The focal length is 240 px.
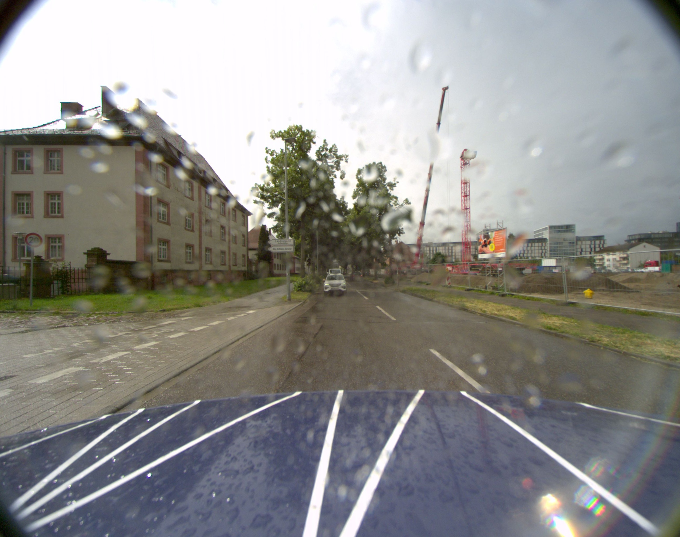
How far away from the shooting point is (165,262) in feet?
67.4

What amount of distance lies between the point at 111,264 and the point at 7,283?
4.90 metres

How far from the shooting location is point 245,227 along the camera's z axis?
39.7 meters

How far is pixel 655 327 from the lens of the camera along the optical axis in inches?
251

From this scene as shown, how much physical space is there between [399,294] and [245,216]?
3212cm

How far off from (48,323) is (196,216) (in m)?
19.8

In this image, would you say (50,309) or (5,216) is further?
(5,216)

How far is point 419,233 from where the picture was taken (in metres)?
76.9

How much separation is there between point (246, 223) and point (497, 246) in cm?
3616

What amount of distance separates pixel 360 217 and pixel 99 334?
23.9 meters

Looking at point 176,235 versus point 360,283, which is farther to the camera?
point 360,283

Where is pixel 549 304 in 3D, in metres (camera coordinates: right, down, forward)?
(9.15, 1.47, 10.50)

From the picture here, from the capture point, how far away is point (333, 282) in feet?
53.2

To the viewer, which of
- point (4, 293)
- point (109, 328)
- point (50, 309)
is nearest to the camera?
point (109, 328)

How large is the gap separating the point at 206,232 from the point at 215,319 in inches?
903

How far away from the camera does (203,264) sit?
2670 centimetres

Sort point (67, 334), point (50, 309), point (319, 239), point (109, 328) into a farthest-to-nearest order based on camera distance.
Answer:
1. point (319, 239)
2. point (50, 309)
3. point (109, 328)
4. point (67, 334)

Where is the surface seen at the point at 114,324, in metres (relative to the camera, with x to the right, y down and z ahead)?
(-7.62, 1.80, 8.01)

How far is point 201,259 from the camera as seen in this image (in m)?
26.2

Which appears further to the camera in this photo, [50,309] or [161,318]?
[50,309]

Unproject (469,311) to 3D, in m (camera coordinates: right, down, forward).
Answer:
(5.18, 1.63, 9.62)

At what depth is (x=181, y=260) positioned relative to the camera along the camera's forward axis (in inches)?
900

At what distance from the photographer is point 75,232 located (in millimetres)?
18113
